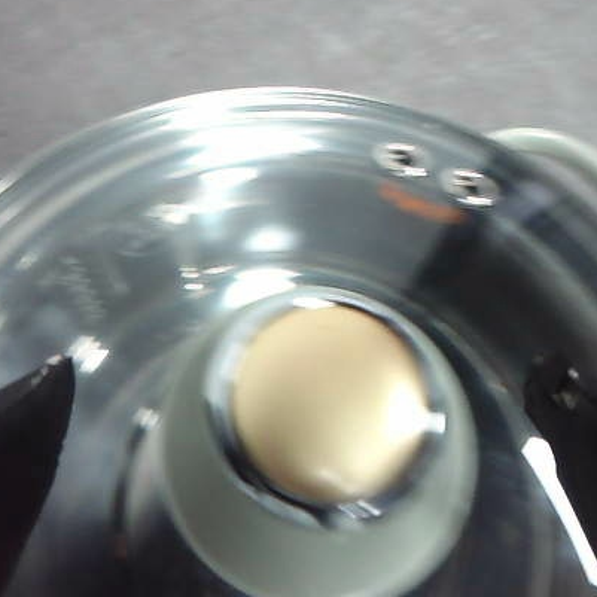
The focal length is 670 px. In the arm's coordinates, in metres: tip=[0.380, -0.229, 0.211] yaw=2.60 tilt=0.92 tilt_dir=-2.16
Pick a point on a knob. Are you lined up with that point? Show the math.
Knob: pixel (332, 404)
Spot straight below the gripper: (303, 382)
Offset right in the image ≈ 0.005 m
Offset up in the image ≈ -0.004 m
Image right, in the arm's axes = (cos(yaw), sin(yaw)) = (cos(2.60), sin(2.60)) = (-0.857, 0.516)
Image up, in the arm's axes = (-sin(yaw), cos(yaw)) = (-0.516, -0.857)
Move = offset right × image right + offset up × image up = 0.005 × (-0.857, 0.516) + (-0.004) × (-0.516, -0.857) = (-0.002, 0.006) m
New position = tip + move = (0.380, -0.229) + (-0.002, 0.006) = (0.378, -0.223) m
Length of the move = √((-0.002)² + 0.006²) = 0.006 m
Lined up (within 0.02 m)? 0.006 < 0.02, so yes
